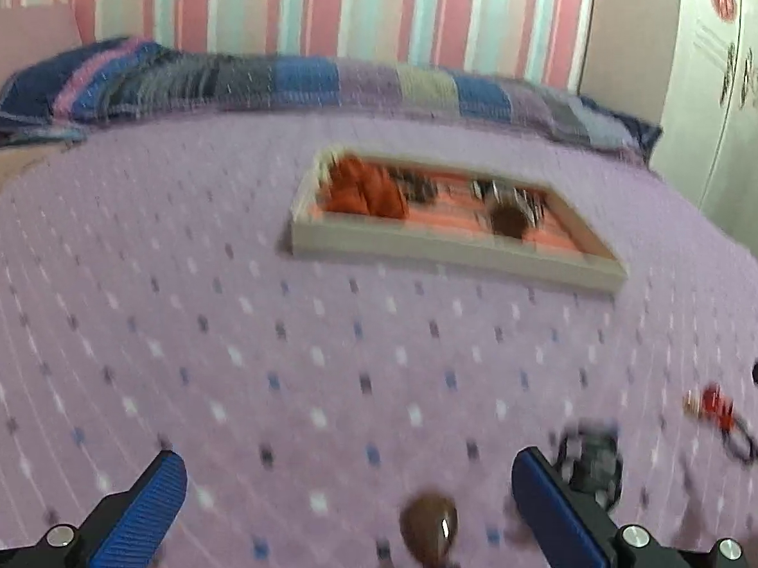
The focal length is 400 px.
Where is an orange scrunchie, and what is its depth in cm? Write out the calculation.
Location: (359, 186)
Edges: (328, 182), (400, 190)
Size in pixels = √((400 − 328)² + (190 − 182)²) = 72 px
True size ≈ 7.3 cm
Depth = focal length × true size / size in pixels = 400 × 7.3 / 72 = 40.6 cm
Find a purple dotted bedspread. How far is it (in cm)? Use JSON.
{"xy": [123, 308], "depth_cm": 26.7}
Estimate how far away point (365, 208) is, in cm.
37.4
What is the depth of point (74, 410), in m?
0.193
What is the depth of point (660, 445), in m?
0.202
